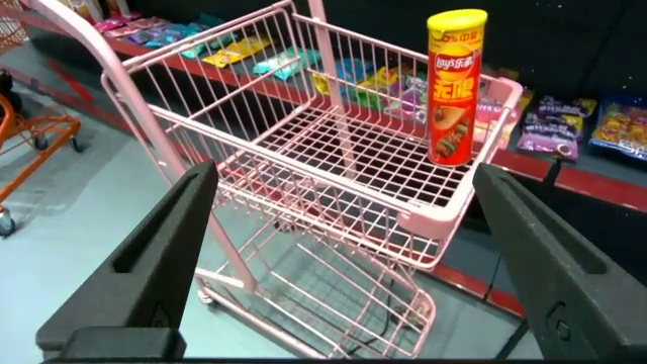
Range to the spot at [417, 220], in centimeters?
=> Depth: 29.2 centimeters.
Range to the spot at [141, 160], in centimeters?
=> Depth: 161.2 centimeters.
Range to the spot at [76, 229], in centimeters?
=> Depth: 135.6 centimeters.
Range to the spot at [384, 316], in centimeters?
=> Depth: 94.7 centimeters.
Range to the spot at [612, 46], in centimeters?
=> Depth: 73.1 centimeters.
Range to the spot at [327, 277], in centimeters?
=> Depth: 105.2 centimeters.
